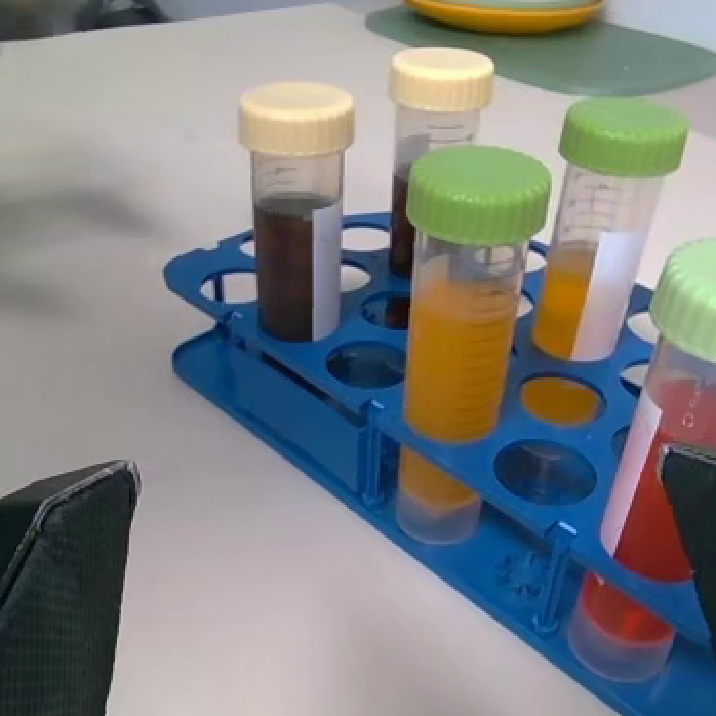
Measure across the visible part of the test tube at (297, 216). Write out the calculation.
Physical span ≈ 7.8 cm
Endpoints: (297, 83), (297, 341)
Span in the image = 341 - 83 = 258 px
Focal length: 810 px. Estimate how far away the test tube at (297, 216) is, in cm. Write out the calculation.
Depth = focal length * physical span / span in the image = 810 * 7.8 / 258 = 24.5 cm
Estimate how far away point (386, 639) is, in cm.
23.2
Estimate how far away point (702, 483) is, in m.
0.093
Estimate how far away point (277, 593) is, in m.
0.244
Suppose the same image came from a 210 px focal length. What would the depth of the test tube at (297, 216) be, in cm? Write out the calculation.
Depth = focal length * physical span / span in the image = 210 * 7.8 / 258 = 6.3 cm
